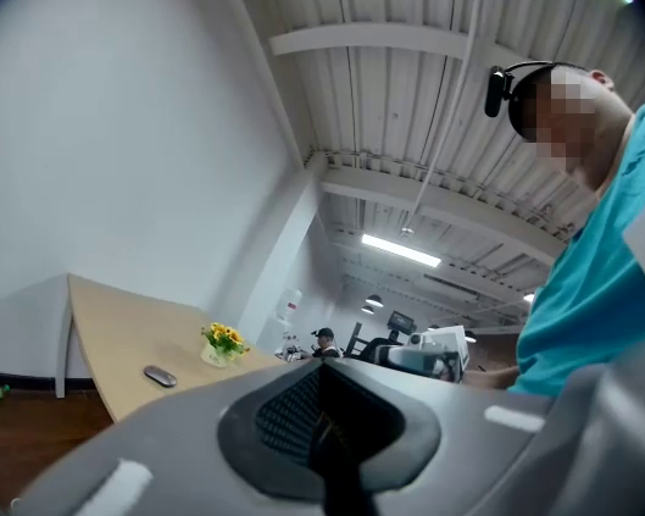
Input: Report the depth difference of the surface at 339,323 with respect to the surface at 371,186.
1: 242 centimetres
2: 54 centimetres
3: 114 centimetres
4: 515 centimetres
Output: 1
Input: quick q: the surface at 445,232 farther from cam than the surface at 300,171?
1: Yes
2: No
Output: 1
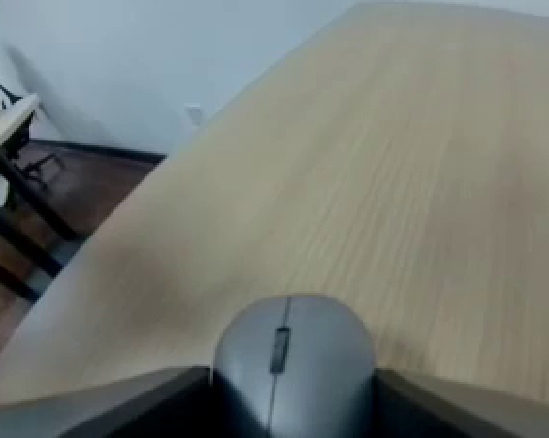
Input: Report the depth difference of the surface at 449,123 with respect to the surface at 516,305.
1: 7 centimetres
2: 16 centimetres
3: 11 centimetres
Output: 3
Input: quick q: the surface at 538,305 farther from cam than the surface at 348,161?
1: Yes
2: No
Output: 2
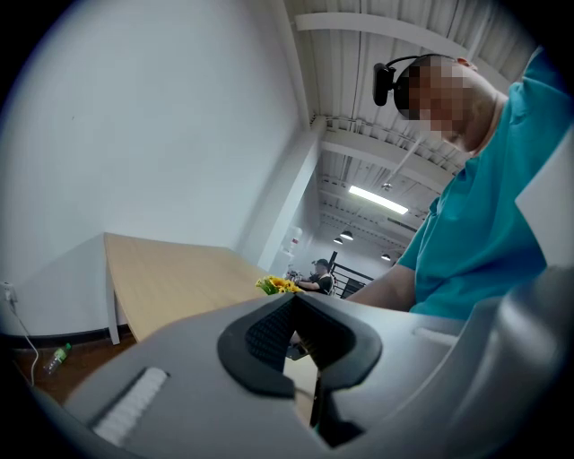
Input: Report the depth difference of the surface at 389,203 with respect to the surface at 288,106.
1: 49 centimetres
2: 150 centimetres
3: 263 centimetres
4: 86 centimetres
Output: 4
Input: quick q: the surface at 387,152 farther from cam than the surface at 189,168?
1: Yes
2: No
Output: 1
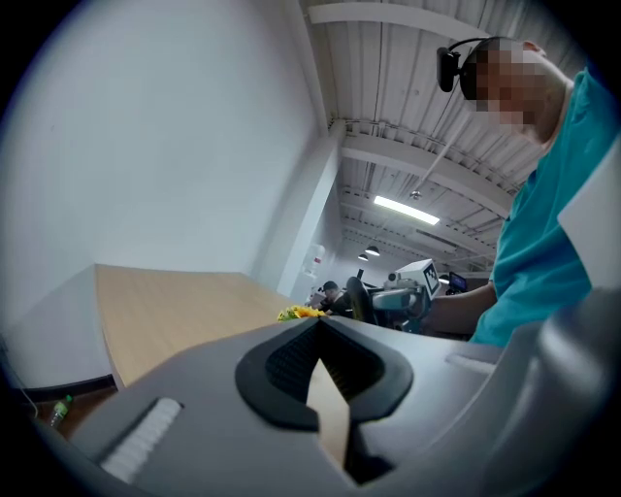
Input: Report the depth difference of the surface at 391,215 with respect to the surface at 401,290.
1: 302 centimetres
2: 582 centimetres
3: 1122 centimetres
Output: 1
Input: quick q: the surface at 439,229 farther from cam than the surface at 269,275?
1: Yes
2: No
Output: 1
